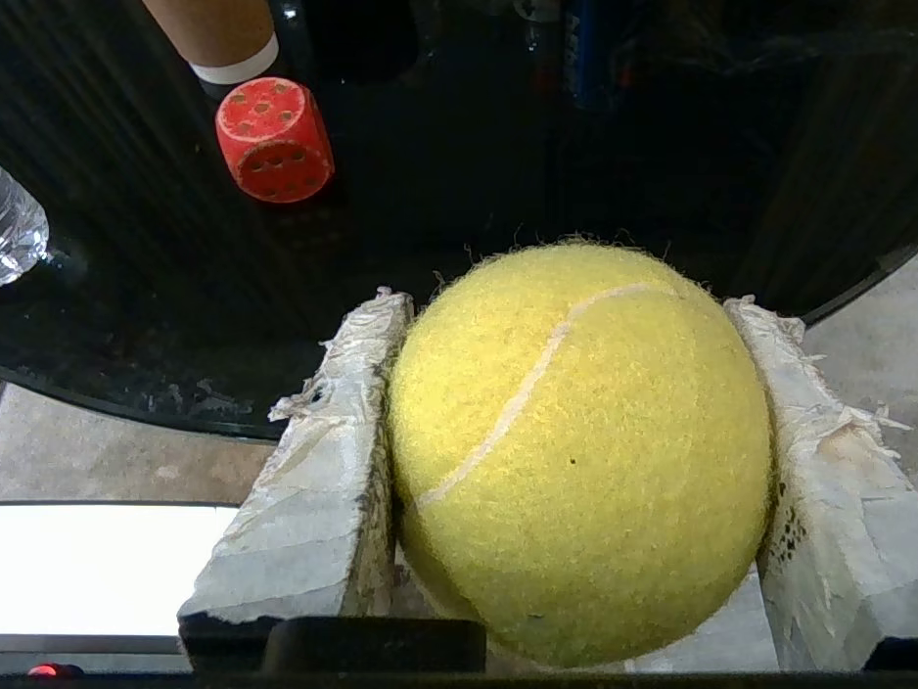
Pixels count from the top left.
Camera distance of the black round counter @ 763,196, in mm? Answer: Looks like 354 mm.
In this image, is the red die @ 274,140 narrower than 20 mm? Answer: no
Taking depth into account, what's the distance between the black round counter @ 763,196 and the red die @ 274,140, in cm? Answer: About 26.6 cm, straight-line.
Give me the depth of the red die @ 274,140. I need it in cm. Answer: Roughly 31.8 cm.
